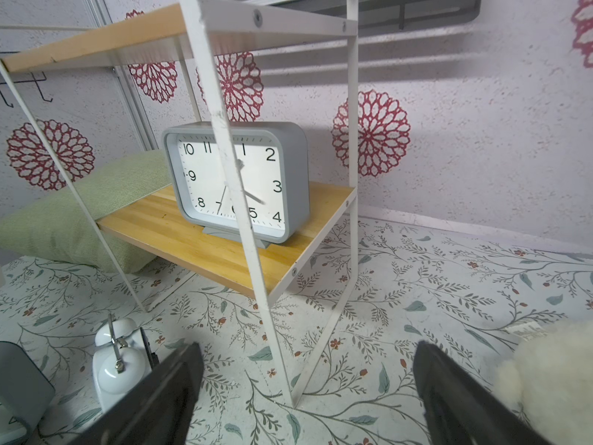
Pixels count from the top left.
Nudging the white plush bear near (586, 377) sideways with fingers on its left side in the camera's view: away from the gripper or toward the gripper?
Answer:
Away from the gripper
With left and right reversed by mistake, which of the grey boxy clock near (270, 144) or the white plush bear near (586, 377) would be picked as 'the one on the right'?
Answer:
The grey boxy clock
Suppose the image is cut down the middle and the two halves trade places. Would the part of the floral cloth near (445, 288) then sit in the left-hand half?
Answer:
Yes
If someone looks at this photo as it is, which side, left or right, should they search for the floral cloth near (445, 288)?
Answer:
Right
